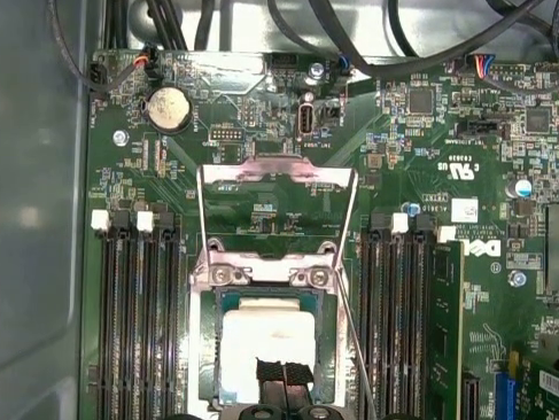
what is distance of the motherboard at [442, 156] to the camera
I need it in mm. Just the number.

228

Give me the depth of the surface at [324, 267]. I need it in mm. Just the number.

218

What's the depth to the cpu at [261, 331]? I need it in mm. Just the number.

212

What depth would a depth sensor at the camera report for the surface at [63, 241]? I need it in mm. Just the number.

199

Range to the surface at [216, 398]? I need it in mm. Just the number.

215

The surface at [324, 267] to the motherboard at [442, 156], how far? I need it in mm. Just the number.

80

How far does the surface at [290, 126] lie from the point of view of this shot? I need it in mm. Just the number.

224

